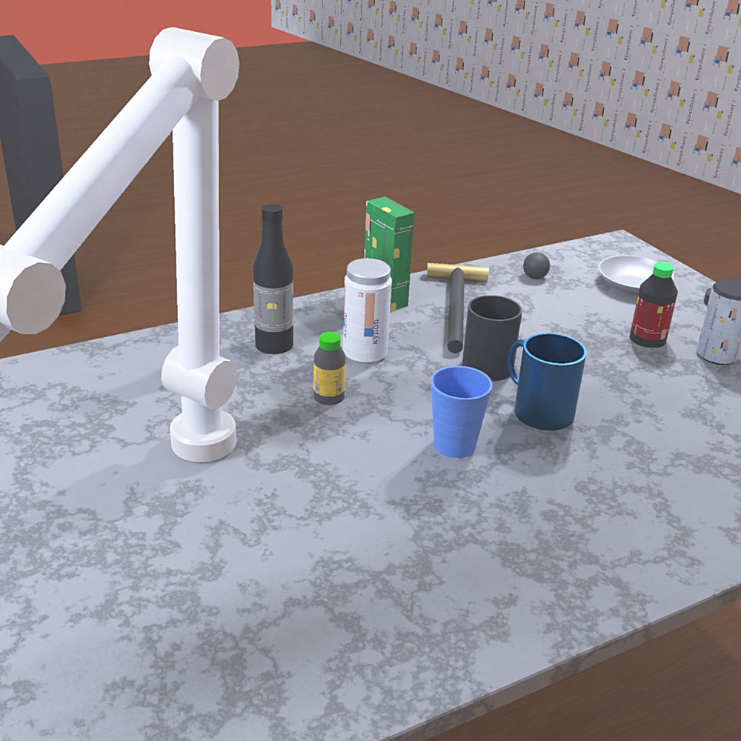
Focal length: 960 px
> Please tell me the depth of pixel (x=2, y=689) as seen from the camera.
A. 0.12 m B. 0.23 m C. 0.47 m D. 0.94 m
D.
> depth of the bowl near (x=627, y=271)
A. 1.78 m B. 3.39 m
A.
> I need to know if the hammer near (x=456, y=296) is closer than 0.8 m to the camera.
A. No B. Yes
A.
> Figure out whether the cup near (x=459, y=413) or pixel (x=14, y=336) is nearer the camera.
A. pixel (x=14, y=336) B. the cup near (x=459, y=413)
B.
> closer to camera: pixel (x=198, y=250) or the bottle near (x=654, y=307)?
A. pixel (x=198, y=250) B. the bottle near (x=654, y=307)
A.
